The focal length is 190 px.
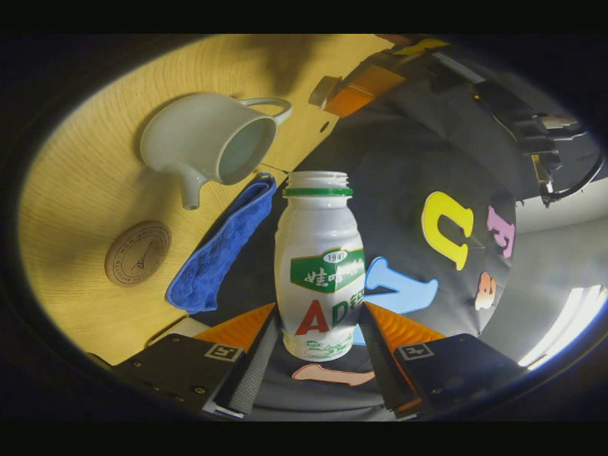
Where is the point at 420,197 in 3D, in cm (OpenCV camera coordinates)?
(37.3, -11.8, 52.2)

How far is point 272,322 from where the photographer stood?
0.373 ft

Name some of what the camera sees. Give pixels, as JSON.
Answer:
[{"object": "water bottle", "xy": [318, 269]}, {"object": "teapot", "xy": [204, 142]}, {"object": "blue cloth", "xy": [220, 253]}, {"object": "tabletop", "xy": [90, 190]}, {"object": "coaster", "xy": [138, 253]}]

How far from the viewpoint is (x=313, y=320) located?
107 mm

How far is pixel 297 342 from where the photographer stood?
11.7 cm

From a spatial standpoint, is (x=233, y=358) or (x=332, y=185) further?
(x=332, y=185)

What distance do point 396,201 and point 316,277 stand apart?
523mm

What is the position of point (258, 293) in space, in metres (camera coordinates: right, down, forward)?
(-0.120, 0.190, 0.459)

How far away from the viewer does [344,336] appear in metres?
0.12

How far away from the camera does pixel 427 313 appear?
509 millimetres

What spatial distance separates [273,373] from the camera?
0.39 m

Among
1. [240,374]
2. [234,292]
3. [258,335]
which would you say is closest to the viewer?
[240,374]

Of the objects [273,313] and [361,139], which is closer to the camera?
[273,313]

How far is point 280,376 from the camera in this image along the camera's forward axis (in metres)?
0.39

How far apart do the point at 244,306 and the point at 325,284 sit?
42.4 cm

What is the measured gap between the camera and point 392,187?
0.53 meters

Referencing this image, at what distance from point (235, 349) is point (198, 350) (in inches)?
0.73

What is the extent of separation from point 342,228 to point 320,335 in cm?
8.2
